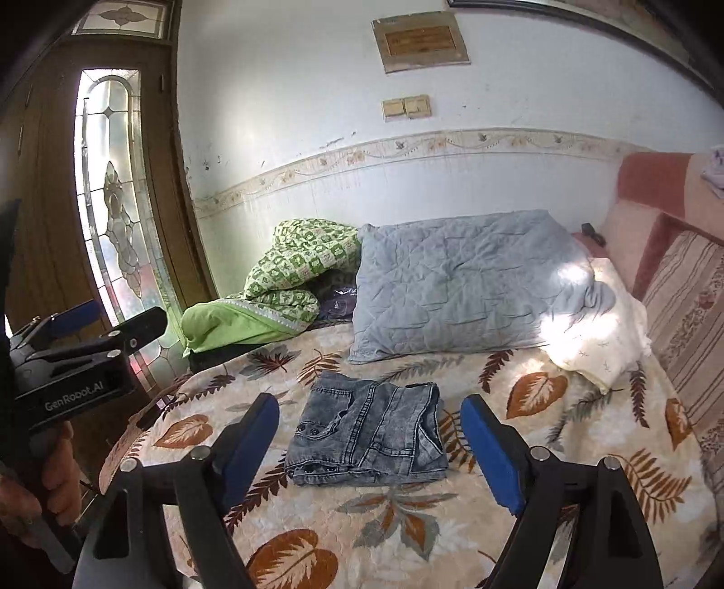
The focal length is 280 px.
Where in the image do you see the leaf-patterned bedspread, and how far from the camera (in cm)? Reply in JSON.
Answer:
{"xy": [407, 535], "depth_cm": 27.9}

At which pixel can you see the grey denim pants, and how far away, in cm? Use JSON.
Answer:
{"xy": [369, 435], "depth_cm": 40.2}

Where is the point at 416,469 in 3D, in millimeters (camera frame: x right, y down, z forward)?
(68, 209, 346)

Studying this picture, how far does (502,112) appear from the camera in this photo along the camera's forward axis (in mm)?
693

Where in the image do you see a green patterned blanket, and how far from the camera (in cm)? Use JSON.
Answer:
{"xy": [276, 290], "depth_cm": 79.1}

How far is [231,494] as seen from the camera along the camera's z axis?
0.068 m

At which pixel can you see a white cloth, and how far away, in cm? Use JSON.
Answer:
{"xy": [602, 317], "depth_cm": 45.3}

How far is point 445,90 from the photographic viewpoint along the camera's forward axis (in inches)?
28.02

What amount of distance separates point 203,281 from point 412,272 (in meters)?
1.058

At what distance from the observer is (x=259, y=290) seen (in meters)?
0.761

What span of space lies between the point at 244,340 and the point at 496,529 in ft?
2.404

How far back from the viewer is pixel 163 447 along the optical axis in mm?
446

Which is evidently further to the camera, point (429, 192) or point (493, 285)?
point (429, 192)

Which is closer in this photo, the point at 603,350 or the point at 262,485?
the point at 262,485

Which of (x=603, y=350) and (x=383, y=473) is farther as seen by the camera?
(x=603, y=350)

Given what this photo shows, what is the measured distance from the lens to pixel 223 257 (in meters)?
1.265

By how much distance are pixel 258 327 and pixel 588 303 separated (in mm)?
828

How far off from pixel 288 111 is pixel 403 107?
1.544 feet

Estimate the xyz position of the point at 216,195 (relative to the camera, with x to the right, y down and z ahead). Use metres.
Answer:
(-0.736, -0.607, 1.122)

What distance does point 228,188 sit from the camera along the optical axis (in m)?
1.091

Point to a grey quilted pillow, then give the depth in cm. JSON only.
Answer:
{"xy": [462, 281], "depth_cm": 61.3}

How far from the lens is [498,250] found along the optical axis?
0.617 metres
